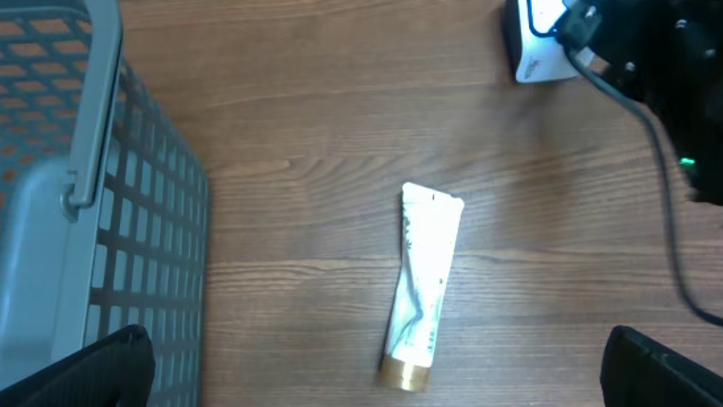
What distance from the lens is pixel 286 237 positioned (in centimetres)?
50.5

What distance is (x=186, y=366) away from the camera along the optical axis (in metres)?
0.41

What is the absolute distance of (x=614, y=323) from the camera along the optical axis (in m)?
0.46

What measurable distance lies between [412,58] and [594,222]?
0.30 meters

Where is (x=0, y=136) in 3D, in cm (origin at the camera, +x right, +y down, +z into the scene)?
(-37.9, -7.0, 45.2)

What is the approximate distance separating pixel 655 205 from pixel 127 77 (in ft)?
1.79

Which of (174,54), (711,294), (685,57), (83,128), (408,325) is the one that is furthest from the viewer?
(174,54)

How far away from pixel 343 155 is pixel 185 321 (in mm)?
253

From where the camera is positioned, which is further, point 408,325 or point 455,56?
point 455,56

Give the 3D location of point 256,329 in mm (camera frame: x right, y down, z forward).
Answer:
(-117, 140, 481)

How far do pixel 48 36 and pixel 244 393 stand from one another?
1.232 ft

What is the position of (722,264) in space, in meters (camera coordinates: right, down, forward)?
(0.402, 0.068, 0.465)

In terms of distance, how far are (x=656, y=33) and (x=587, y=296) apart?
0.28m

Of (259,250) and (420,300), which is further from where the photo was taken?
(259,250)

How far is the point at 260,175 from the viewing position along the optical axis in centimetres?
52.6

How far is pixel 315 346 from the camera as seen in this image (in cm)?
47.1

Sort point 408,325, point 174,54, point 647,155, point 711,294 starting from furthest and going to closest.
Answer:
point 174,54 → point 647,155 → point 711,294 → point 408,325

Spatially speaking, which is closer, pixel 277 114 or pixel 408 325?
pixel 408 325

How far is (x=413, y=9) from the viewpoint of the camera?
1.877 ft

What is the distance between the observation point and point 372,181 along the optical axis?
515mm

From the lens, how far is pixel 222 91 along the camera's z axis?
55.9 cm

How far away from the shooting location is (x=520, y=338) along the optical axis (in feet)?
1.51

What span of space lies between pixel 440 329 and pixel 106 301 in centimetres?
32.5
